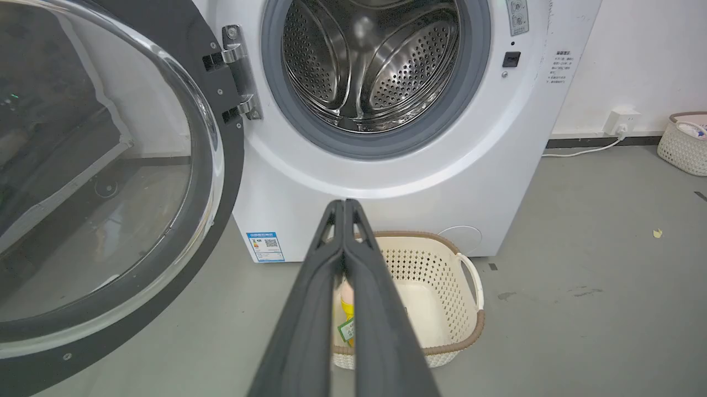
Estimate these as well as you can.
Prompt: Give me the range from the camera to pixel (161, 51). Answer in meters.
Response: 0.227 m.

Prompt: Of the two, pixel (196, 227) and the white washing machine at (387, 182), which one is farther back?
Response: The white washing machine at (387, 182).

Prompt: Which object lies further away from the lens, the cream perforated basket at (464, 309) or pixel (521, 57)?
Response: The cream perforated basket at (464, 309).

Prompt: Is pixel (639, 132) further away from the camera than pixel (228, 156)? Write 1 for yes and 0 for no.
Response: 1

